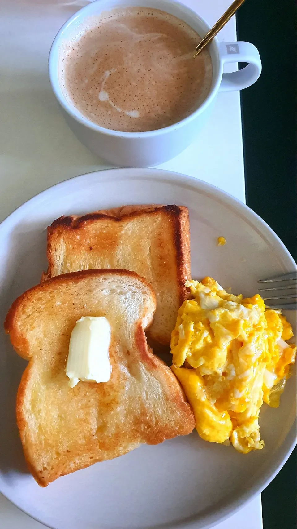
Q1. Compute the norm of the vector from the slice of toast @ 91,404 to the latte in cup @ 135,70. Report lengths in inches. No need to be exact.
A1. 8 in.

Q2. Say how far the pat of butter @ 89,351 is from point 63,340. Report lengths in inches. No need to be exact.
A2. 1 in.

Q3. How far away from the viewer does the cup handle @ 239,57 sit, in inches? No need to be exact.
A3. 13 in.

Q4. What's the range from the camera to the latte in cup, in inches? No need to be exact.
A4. 14 in.

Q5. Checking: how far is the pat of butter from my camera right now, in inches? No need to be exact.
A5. 13 in.

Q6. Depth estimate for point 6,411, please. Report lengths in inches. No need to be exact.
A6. 14 in.

